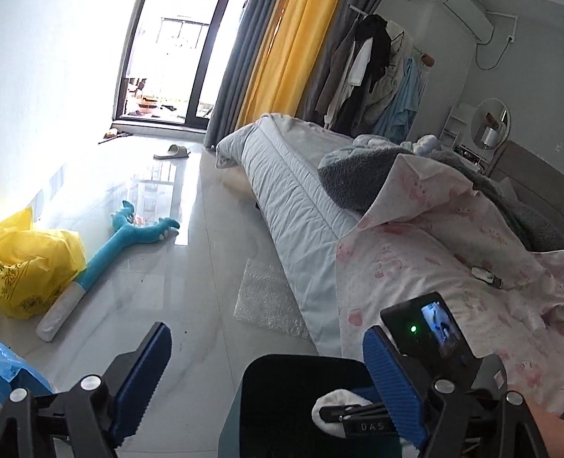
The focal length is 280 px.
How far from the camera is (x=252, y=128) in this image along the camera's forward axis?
1.241 m

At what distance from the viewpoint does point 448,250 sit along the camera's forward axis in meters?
0.479

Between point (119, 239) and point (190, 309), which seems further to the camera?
point (119, 239)

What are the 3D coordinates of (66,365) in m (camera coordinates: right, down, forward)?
(-0.481, 0.296, 0.430)

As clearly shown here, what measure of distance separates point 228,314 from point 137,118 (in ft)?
6.203

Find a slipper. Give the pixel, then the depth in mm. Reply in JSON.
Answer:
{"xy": [172, 152], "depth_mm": 1613}

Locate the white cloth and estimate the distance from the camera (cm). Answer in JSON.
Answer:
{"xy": [331, 397], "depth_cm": 26.0}

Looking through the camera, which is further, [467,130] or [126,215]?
[467,130]

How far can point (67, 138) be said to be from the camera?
966 millimetres

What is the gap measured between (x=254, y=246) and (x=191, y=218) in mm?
282

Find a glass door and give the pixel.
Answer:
(177, 33)

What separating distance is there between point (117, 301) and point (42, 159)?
2.201 feet

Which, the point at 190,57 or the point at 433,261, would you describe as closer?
the point at 433,261

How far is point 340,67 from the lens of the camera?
1.669m

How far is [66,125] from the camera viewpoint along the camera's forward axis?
3.008 ft

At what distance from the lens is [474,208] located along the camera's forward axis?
47.4 centimetres

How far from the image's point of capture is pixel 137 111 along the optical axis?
2.270m

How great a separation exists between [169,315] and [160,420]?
0.297 m

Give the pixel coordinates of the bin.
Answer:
(232, 442)

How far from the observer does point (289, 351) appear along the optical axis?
0.698 meters

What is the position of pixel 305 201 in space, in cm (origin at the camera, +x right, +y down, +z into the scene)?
(5.6, -6.7, 67.7)
